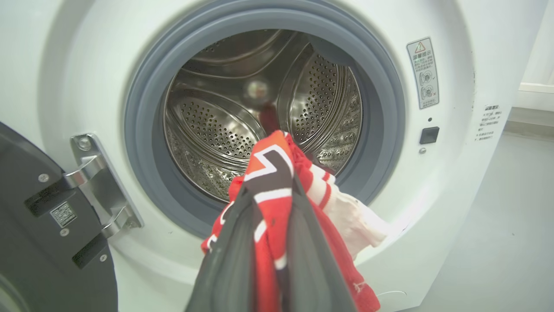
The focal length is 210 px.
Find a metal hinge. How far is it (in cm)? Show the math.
Pixel: (93, 178)
Edge pixels: (70, 140), (120, 230)
Span in the image = √((120 - 70)² + (230 - 140)²) = 103 px
True span ≈ 12.0 cm
Depth = focal length · true span / span in the image = 210 · 12.0 / 103 = 24.5 cm
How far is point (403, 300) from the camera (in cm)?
46.4
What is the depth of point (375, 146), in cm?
29.9
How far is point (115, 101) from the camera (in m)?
0.220
